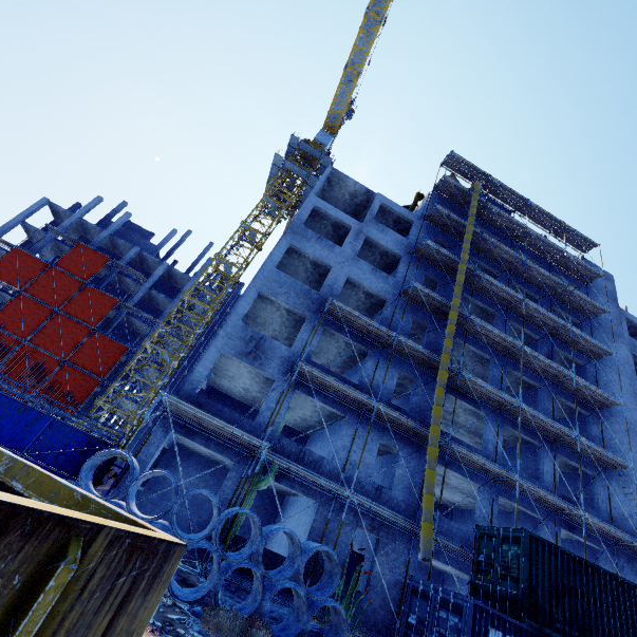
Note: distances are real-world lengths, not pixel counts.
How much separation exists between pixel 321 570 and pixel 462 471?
865 cm

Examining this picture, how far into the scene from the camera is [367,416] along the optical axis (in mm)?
17001

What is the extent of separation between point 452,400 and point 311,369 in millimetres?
10495

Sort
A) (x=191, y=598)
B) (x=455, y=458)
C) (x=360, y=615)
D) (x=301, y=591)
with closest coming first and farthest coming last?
1. (x=191, y=598)
2. (x=301, y=591)
3. (x=360, y=615)
4. (x=455, y=458)

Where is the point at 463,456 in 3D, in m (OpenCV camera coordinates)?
(7.25, 6.90, 16.82)

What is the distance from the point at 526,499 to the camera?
58.0ft

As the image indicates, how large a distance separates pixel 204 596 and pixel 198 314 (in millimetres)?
24929

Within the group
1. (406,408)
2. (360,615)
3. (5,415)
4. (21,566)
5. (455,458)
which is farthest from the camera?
(406,408)

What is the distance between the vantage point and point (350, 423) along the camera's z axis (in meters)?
16.6

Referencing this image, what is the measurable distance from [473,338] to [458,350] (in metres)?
1.80

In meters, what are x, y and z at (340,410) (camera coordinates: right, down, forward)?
(1.11, 4.52, 16.69)

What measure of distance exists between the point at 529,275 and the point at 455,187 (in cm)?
899

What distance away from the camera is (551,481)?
1901cm

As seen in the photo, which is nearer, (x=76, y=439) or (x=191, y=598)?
(x=191, y=598)

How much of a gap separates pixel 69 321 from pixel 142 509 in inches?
1184

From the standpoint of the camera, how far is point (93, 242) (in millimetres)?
41428

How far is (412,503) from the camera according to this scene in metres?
15.8

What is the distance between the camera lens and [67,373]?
3274cm

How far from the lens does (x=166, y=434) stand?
45.2 ft

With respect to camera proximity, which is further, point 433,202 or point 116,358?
point 116,358

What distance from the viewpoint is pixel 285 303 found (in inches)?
723

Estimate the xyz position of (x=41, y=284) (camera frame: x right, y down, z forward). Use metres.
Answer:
(-28.66, -3.54, 35.56)
